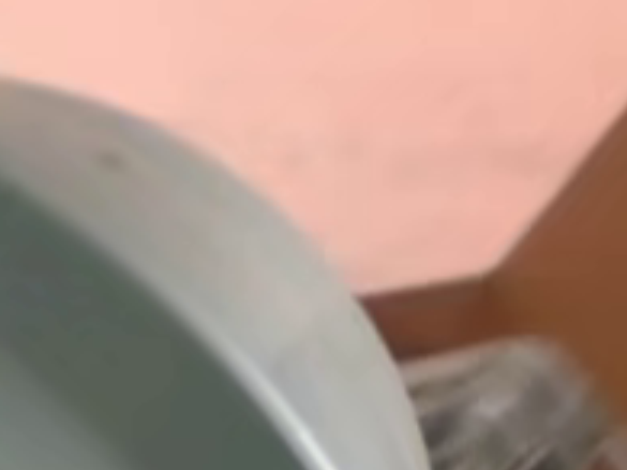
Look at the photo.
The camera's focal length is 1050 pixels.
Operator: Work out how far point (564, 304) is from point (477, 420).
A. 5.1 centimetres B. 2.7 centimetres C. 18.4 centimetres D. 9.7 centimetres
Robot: C
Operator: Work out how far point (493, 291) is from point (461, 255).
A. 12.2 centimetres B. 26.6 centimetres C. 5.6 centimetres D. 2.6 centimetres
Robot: C
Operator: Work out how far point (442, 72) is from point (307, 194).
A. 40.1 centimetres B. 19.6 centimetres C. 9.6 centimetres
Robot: C
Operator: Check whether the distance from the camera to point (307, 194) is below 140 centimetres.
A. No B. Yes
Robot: B
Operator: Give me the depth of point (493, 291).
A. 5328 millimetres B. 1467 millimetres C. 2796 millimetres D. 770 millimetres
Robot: D
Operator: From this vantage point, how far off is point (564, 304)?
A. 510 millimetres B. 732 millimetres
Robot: B
